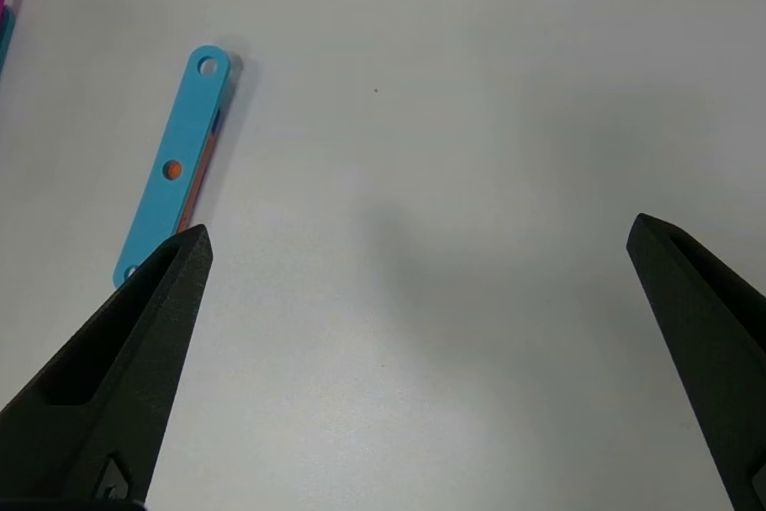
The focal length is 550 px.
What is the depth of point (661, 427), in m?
0.215
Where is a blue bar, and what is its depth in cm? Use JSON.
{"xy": [177, 159], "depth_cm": 24.4}
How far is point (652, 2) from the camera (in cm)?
23.5
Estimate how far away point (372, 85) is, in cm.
24.8
